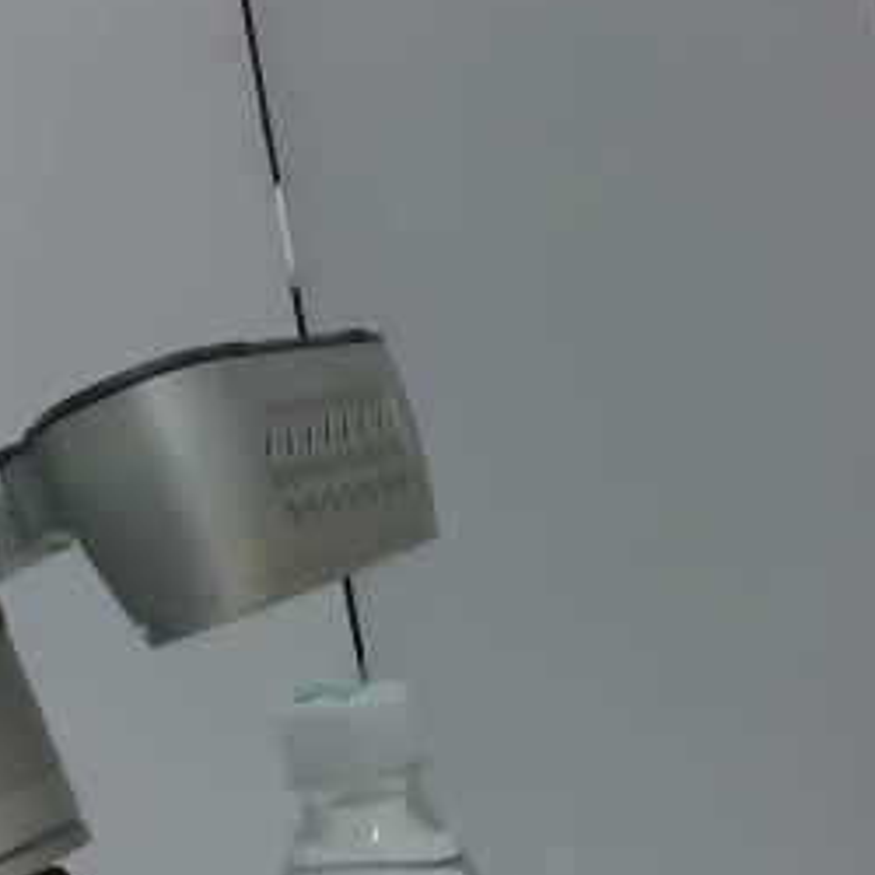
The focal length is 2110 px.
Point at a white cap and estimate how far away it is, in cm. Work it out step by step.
Pixel: (348, 736)
Edges: (282, 745), (414, 726)
Size in pixels = sqrt((414 - 282)^2 + (745 - 726)^2) = 133 px
True size ≈ 3.0 cm
Distance = focal length * true size / size in pixels = 2110 * 3.0 / 133 = 47.6 cm
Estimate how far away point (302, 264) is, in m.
1.034
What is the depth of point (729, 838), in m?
0.841
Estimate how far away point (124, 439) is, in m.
0.390
